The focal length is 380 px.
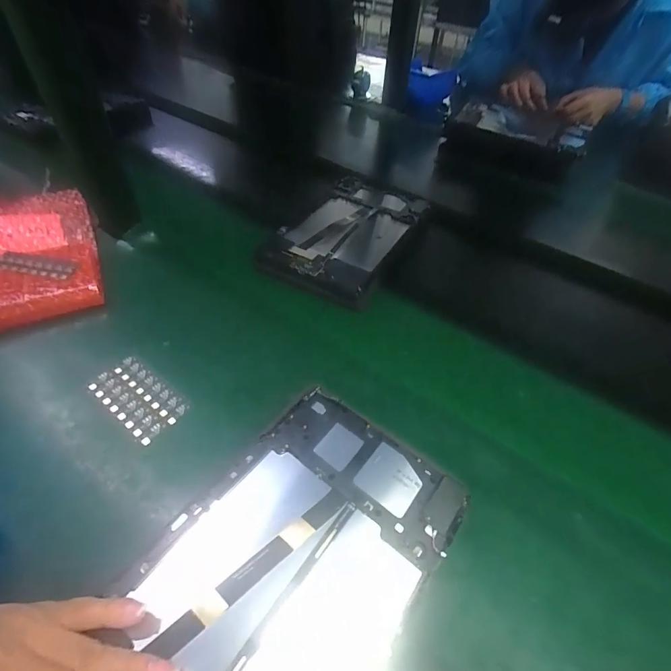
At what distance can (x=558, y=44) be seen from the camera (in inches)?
30.81

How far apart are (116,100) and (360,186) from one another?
695mm

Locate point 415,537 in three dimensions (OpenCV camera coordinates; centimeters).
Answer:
(5.3, 13.5, 25.4)

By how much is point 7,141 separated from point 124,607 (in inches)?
40.49

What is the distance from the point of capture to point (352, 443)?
0.299 metres

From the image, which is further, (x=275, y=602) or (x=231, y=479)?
(x=231, y=479)

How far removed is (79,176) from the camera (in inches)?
29.00

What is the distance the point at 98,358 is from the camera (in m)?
0.567

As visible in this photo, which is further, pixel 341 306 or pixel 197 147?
pixel 197 147

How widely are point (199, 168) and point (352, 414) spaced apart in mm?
897

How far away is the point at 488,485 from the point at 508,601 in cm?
7.9

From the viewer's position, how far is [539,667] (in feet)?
0.761

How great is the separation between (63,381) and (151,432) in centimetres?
34.7

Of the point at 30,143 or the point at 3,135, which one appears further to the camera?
the point at 3,135

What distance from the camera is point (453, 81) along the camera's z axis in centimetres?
96.4

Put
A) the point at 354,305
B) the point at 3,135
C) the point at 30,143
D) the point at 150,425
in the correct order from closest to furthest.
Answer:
the point at 150,425
the point at 354,305
the point at 30,143
the point at 3,135

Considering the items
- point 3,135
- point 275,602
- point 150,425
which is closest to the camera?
point 275,602

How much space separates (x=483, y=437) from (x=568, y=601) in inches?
4.87

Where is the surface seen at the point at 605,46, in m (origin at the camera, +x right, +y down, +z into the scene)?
(0.597, -0.639, 0.843)

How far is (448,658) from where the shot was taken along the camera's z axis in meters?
0.232

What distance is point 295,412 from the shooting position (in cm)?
31.4

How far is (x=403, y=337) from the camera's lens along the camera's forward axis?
1.355 ft

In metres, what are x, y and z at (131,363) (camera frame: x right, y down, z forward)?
(-0.202, 0.028, 0.377)
